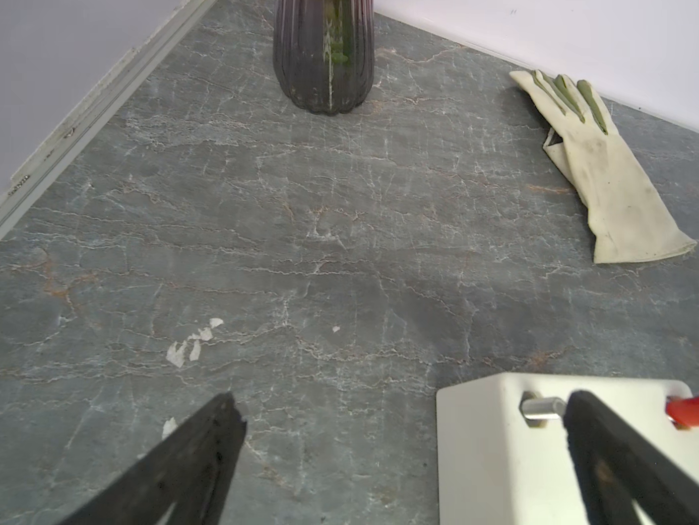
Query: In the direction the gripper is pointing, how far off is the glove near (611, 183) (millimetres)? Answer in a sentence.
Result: The approach-axis offset between the TCP and the glove near (611, 183) is 299 mm.
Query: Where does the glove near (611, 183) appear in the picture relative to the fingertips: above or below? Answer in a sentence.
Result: The glove near (611, 183) appears above the fingertips in the picture.
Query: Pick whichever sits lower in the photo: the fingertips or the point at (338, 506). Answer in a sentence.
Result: In the photo, the point at (338, 506) appears lower than the fingertips.
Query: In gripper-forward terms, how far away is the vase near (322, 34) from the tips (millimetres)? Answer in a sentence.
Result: The vase near (322, 34) lies ahead of the gripper tips, along the gripper axis, by 267 mm.
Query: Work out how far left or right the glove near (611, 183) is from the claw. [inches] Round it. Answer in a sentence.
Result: Measured left/right from the fingertips, the glove near (611, 183) sits 10 in to the right.
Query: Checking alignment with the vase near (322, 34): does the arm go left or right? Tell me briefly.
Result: The vase near (322, 34) lies to the gripper's left.
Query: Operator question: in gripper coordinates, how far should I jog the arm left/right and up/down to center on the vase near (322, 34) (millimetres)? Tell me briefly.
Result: You'd move 64 mm to the left and 95 mm up.
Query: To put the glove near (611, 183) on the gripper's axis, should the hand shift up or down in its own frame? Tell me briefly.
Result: It's down.
